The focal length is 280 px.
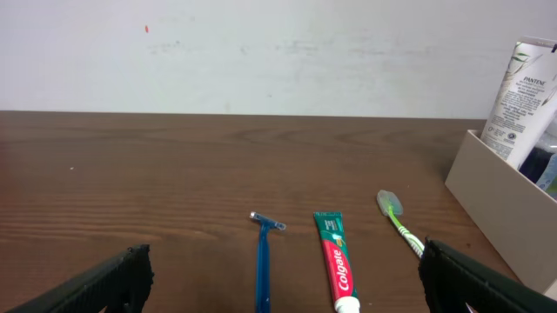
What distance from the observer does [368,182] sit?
1.398 ft

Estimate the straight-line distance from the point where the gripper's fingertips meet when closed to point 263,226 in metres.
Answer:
0.246

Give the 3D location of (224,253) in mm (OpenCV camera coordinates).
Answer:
(-59, 103, 302)

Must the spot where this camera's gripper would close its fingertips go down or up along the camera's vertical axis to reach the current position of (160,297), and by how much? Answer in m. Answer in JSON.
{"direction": "down", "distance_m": 0.095}

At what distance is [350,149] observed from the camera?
0.508 metres

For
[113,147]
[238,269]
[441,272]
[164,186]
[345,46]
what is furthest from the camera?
[345,46]

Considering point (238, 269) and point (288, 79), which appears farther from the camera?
point (288, 79)

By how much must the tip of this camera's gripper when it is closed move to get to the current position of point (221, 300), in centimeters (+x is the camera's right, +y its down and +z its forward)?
(-5.2, 9.7, 16.2)

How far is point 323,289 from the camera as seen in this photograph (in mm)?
270

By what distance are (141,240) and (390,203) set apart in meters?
0.305

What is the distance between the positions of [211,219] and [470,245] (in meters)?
0.307

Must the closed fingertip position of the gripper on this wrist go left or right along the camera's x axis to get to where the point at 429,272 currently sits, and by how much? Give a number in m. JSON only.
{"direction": "right", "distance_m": 0.049}

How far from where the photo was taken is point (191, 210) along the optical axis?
35.6 centimetres

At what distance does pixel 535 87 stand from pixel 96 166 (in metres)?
0.579

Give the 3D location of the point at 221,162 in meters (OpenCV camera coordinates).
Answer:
(-0.094, 0.008, 0.457)

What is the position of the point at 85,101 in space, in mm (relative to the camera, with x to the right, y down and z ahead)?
(-407, -118, 587)

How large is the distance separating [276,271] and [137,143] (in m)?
0.355

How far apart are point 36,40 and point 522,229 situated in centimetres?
79.3

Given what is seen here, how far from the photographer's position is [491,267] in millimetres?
300

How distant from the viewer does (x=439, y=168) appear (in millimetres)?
469

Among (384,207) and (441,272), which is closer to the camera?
(441,272)

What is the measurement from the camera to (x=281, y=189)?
40.2cm

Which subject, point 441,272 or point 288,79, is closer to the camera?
point 441,272

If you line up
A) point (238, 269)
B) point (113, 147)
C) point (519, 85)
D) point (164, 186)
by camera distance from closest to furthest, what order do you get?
point (238, 269)
point (519, 85)
point (164, 186)
point (113, 147)

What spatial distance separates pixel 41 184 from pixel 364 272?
1.425 ft

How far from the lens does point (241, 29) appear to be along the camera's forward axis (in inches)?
20.79

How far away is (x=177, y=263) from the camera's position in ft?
0.944
